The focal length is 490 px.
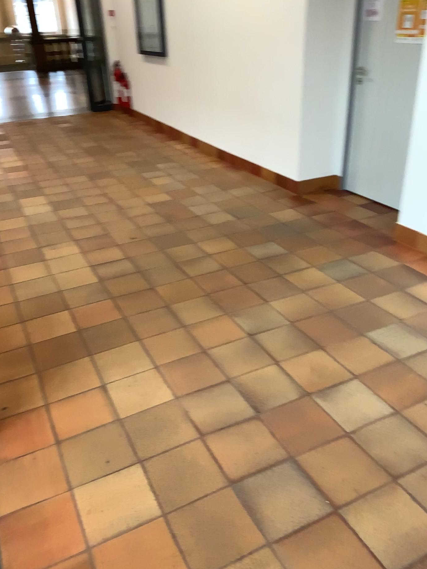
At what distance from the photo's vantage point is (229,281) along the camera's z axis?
303 cm

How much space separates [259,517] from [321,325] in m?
1.19

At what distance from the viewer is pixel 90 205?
14.3 feet

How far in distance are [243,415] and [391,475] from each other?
59 cm

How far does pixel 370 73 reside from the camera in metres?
3.74

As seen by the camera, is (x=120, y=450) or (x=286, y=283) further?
(x=286, y=283)

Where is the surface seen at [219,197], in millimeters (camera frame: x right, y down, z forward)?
(58, -774, 4395)

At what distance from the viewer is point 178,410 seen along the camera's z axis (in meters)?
2.05

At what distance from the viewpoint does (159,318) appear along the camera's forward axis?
2.68m

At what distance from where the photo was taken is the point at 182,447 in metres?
1.87

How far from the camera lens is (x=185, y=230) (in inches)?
148

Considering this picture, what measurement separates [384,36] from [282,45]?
31.3 inches

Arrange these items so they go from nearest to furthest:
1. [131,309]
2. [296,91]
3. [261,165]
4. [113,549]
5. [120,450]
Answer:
[113,549]
[120,450]
[131,309]
[296,91]
[261,165]

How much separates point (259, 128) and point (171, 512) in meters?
3.66

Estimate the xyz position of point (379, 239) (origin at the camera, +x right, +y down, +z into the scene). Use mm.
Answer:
(1188, -320, 3514)

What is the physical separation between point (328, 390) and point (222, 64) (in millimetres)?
3708

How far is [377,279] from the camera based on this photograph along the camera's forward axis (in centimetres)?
300

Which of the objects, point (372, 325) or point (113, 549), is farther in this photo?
point (372, 325)

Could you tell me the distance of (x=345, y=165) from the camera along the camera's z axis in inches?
167

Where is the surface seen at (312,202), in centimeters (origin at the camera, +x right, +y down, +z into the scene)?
(85, -70, 422)

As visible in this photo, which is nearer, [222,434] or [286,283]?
[222,434]

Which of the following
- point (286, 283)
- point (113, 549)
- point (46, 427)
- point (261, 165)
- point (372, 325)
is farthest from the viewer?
point (261, 165)

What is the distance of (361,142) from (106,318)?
2596 millimetres
